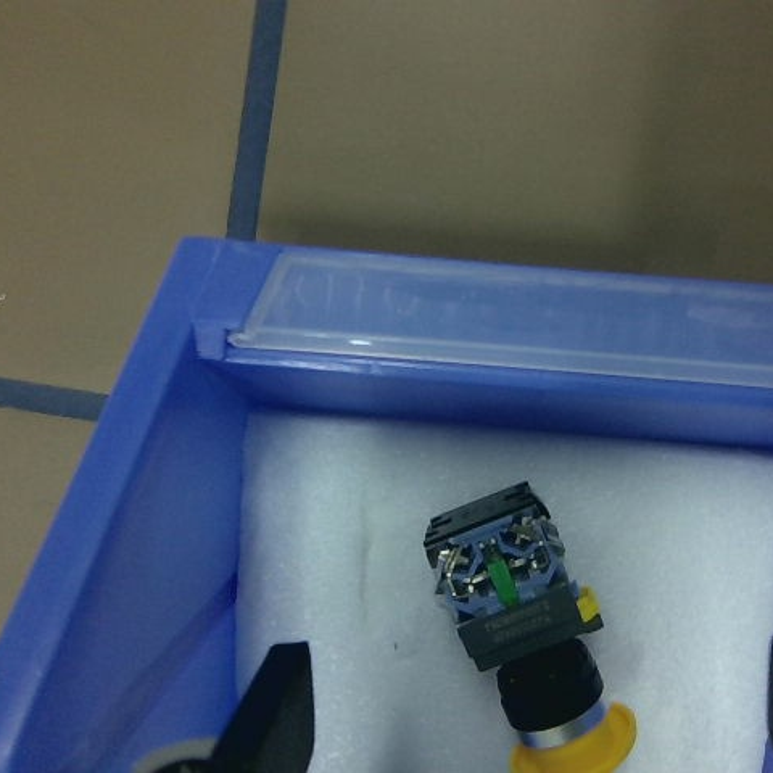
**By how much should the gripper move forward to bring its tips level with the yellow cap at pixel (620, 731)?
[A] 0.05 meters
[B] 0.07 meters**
A

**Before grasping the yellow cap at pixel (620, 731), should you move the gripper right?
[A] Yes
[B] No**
A

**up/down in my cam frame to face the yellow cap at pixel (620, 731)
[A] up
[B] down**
B

